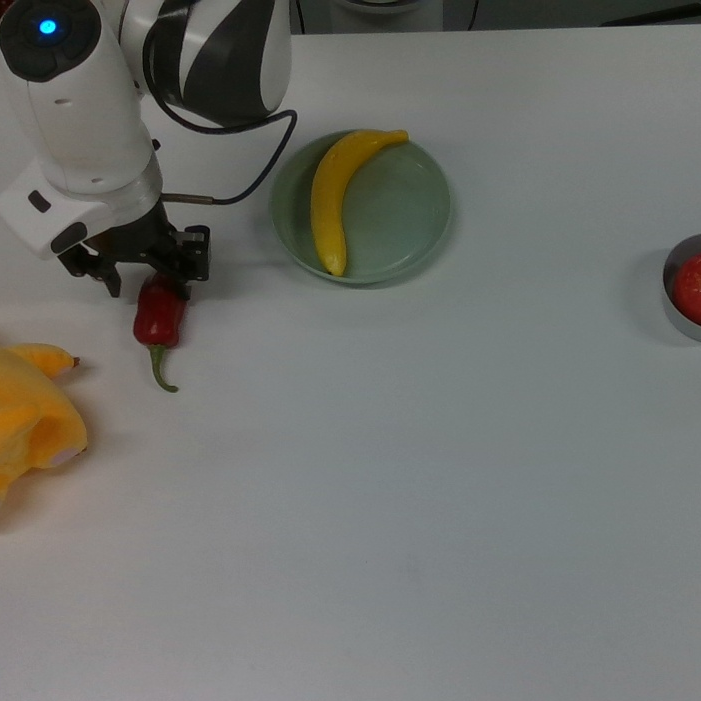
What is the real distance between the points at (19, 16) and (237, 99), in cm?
15.3
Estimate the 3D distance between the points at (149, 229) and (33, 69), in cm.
20.2
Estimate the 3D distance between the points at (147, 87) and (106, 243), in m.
0.152
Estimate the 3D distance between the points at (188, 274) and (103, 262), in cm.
8.0
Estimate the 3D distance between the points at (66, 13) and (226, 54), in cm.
10.9
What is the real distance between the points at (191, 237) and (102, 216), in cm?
12.1
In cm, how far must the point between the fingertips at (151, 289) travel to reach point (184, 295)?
3.8
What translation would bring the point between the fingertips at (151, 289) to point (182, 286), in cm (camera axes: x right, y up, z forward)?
3.9, 0.1, -2.4
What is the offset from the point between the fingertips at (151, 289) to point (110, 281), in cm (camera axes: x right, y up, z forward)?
-2.8, 0.5, -3.6
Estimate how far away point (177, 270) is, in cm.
86.4
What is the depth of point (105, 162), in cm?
67.4
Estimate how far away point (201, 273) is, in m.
0.868
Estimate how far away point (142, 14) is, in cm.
65.8
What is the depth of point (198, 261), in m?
0.848
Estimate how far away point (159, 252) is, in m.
0.835
